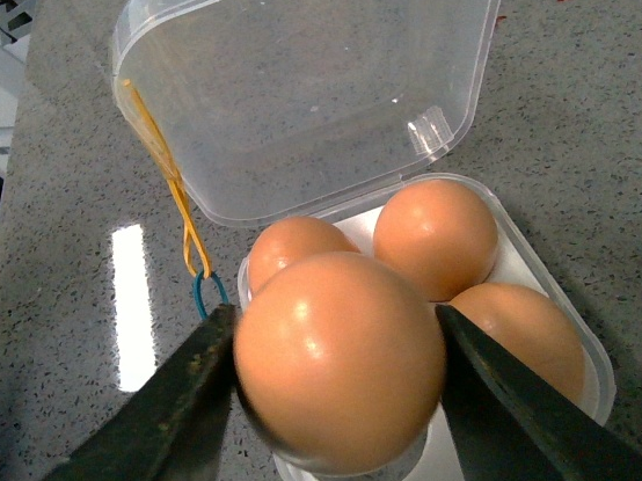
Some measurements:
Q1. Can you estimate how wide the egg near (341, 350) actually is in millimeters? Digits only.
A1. 37

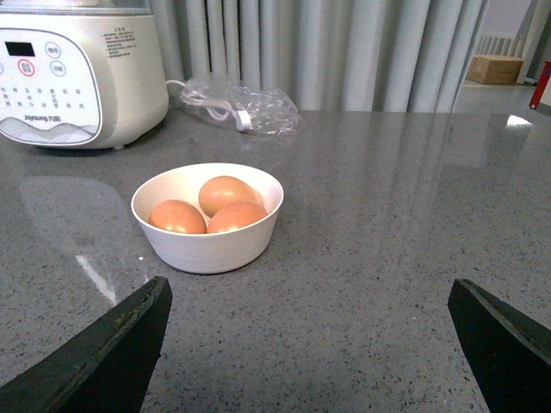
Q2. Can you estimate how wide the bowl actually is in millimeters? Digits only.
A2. 102

